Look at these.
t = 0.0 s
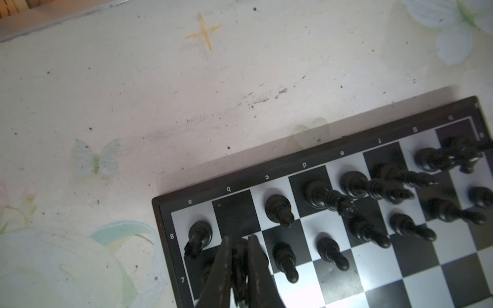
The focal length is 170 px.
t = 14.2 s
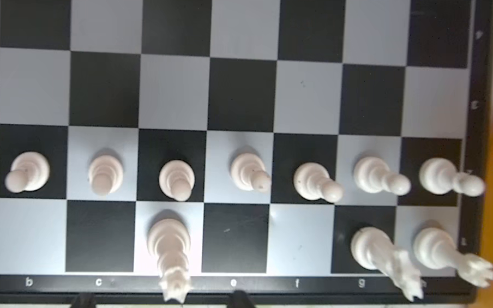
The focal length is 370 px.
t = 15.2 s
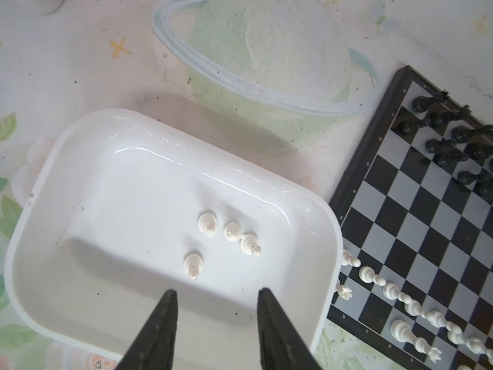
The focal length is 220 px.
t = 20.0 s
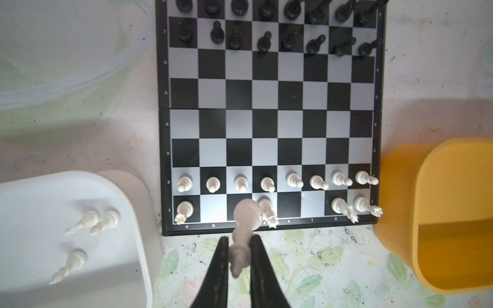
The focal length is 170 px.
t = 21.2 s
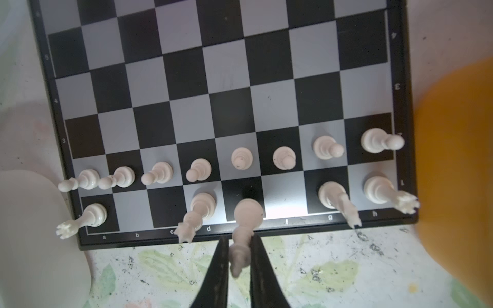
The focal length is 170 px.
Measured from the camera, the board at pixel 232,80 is 13.0 cm away.
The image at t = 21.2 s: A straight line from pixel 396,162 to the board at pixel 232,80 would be 13.1 cm long.
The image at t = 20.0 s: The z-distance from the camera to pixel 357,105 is 22.3 cm.
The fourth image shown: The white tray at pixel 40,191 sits 20.4 cm from the camera.
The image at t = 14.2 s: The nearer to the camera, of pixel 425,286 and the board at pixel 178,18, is the board at pixel 178,18.
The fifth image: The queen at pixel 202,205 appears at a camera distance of 12.9 cm.
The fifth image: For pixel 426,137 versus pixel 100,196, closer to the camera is pixel 426,137.
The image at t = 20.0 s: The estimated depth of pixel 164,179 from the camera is 20.5 cm.
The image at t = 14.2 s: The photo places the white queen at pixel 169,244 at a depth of 16.1 cm.
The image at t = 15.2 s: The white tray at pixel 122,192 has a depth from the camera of 21.3 cm.
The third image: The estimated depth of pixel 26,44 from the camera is 19.4 cm.
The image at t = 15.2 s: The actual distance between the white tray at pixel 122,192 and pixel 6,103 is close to 14.0 cm.
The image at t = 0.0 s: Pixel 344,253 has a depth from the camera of 13.5 cm.
